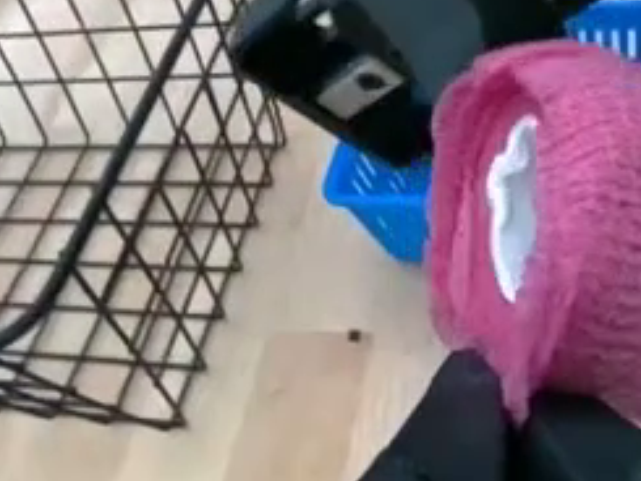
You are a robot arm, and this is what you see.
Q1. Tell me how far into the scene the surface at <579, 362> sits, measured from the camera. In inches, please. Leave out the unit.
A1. 3.4

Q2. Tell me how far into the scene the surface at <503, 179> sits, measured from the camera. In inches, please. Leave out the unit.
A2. 3.8

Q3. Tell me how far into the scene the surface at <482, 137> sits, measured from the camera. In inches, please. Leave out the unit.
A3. 4.0

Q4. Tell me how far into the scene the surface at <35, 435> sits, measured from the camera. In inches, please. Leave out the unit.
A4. 14.8

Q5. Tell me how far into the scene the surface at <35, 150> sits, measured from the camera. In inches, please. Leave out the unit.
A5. 19.6

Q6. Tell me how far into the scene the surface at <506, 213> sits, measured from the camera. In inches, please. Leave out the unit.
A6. 3.8

